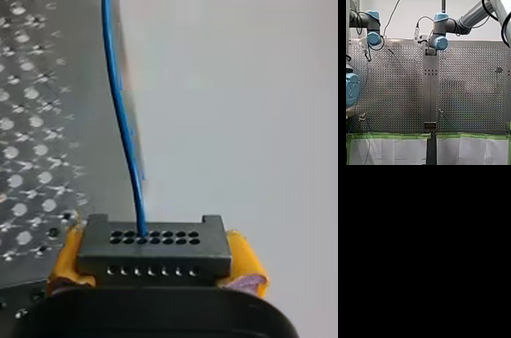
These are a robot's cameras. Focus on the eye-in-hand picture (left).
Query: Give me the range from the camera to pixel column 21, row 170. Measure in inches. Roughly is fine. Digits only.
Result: 11
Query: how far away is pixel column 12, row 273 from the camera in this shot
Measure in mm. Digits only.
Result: 284
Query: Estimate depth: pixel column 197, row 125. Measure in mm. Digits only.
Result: 337
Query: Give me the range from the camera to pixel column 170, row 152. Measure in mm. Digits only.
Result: 330
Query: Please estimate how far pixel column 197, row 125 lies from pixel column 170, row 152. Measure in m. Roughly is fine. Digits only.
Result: 0.03
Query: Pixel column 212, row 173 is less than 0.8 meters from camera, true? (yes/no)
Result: Yes.
